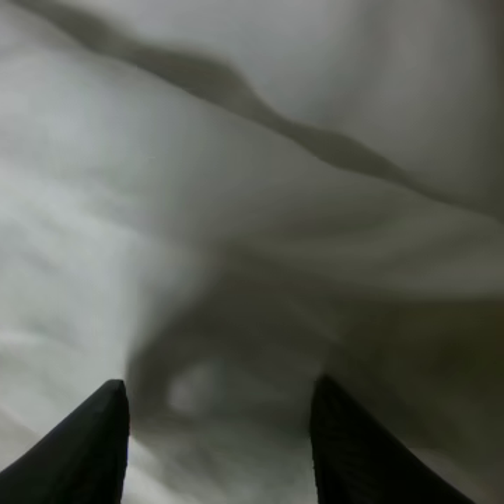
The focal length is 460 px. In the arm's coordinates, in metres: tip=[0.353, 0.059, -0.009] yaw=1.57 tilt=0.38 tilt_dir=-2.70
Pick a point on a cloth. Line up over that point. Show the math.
Cloth: at (84, 212)
Spot straight below the gripper: (222, 413)
Error right in the image ~ -0.031 m
Error up in the image ~ 0.043 m
Image right, in the arm's axes = (cos(yaw), sin(yaw)) = (cos(1.57), sin(1.57)) = (0.001, 1.000)
Image up, in the arm's axes = (-sin(yaw), cos(yaw)) = (-1.000, 0.001)
Move = error right * image right + error up * image up = -0.031 * (0.001, 1.000) + 0.043 * (-1.000, 0.001) = (-0.043, -0.031) m
New position = tip + move = (0.353, 0.059) + (-0.043, -0.031) = (0.310, 0.028) m
Length of the move = sqrt((-0.043)**2 + (-0.031)**2) = 0.053 m
Already lined up (within 0.02 m)? 0.053 >= 0.02, so no
